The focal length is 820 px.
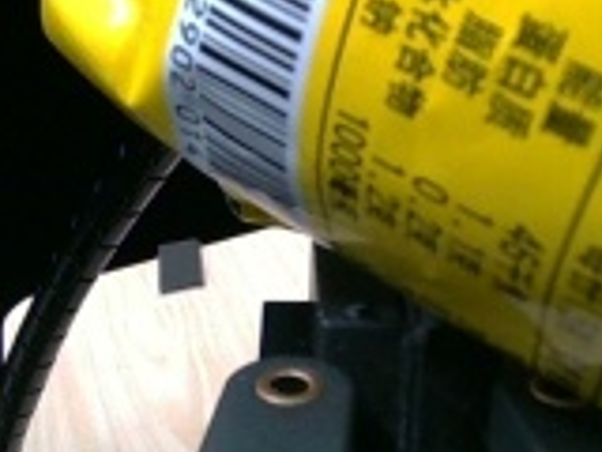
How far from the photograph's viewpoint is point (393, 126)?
75 mm

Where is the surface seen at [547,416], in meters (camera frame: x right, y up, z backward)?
(0.022, -0.017, -0.072)

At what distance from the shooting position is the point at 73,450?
0.998ft

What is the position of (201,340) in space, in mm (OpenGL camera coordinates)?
(-43, -49, -355)

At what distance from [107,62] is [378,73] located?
3.9 centimetres

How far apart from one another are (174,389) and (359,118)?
269mm

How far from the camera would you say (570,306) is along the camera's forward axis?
0.068 metres

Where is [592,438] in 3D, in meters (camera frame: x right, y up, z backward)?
(0.024, -0.018, -0.069)

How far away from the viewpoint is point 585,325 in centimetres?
6.1

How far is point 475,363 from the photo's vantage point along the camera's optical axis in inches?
3.24

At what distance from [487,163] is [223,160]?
0.030 m

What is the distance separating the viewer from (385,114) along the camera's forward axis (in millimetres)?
75

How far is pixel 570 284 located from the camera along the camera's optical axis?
0.073 metres

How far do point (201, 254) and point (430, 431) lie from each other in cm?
33.9

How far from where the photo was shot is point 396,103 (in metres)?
0.073

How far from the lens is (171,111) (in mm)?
86

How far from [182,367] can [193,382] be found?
0.012 m

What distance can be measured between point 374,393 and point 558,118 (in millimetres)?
36
